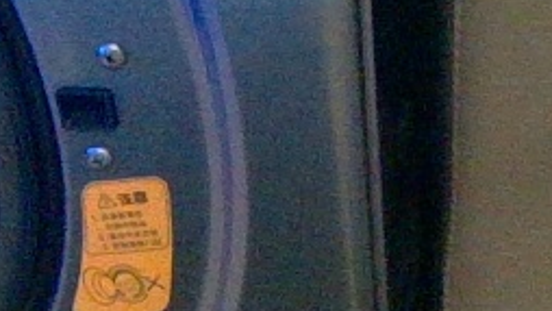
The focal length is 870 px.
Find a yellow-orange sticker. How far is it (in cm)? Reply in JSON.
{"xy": [122, 246], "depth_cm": 30.4}
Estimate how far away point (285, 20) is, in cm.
25.7
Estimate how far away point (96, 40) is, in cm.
26.4
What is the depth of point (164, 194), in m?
0.291
